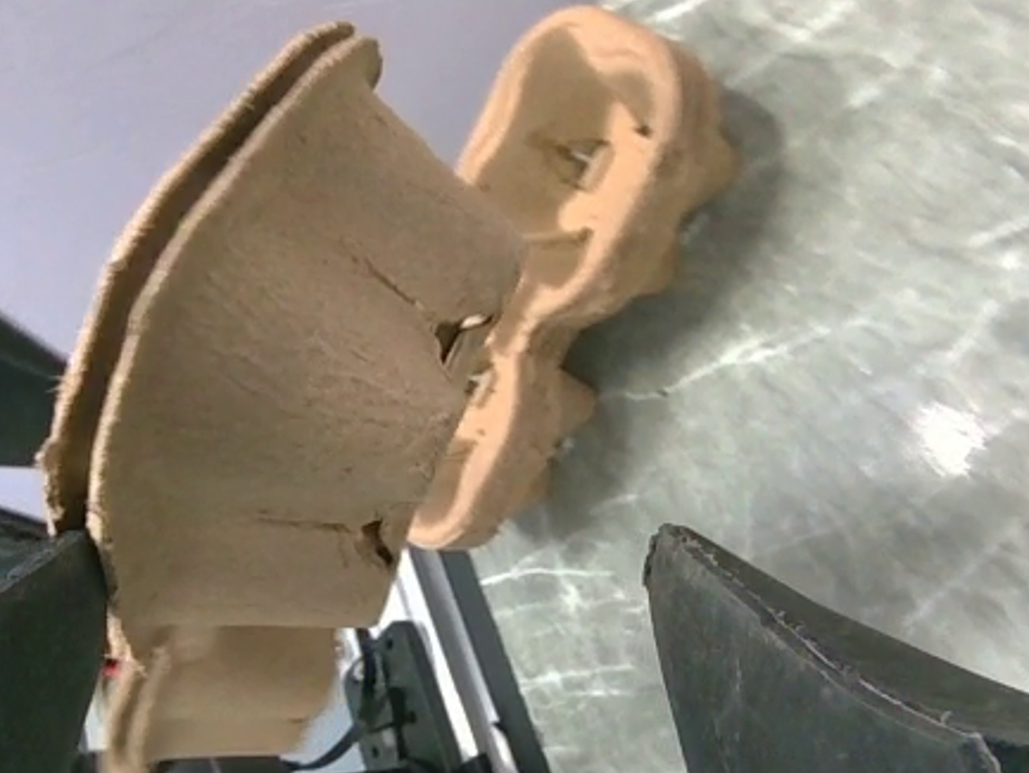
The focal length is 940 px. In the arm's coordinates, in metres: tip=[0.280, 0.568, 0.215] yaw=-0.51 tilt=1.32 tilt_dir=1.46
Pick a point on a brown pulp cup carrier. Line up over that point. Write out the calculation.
Brown pulp cup carrier: pixel (595, 143)
Going straight down, the gripper lands at: (1003, 580)
Gap right in the picture ≈ -0.121 m
Gap up in the picture ≈ 0.180 m
Picture right, in the arm's axes = (cos(yaw), sin(yaw)) = (cos(-0.51), sin(-0.51)) = (0.873, -0.488)
Picture up, in the arm's axes = (-sin(yaw), cos(yaw)) = (0.488, 0.873)
Move = gap right × picture right + gap up × picture up = -0.121 × (0.873, -0.488) + 0.180 × (0.488, 0.873) = (-0.018, 0.216) m
Target = tip + move = (0.280, 0.568) + (-0.018, 0.216) = (0.262, 0.784) m
Distance to move = √((-0.018)² + 0.216²) = 0.217 m
Already lined up (within 0.02 m)? 0.217 ≥ 0.02, so no
